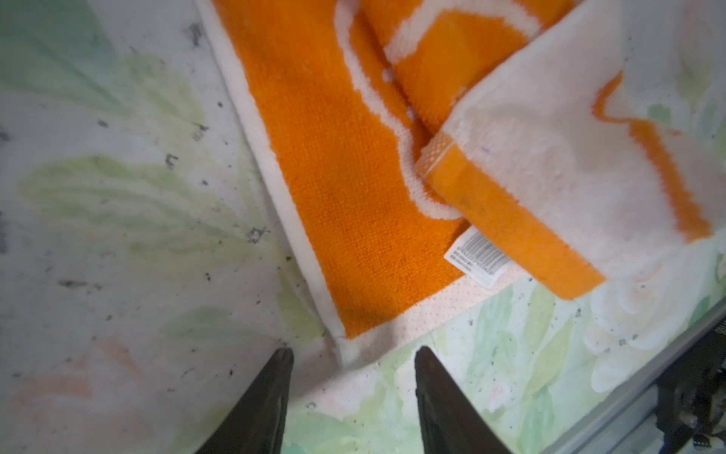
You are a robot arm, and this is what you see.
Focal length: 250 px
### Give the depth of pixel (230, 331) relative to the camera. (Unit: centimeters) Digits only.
9.0

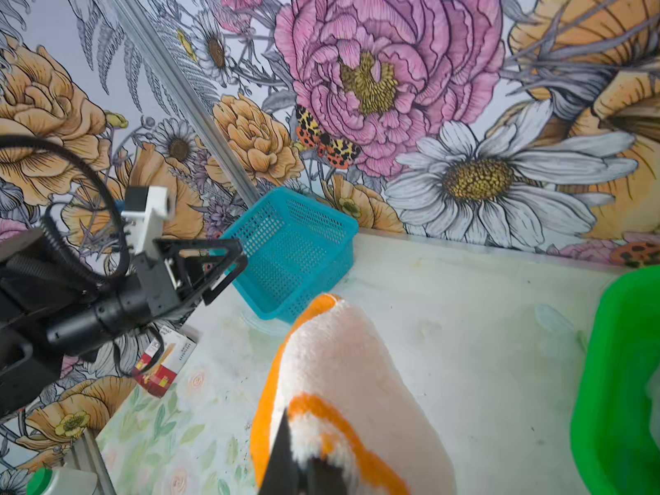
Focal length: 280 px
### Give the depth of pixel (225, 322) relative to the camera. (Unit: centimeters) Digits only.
67.0

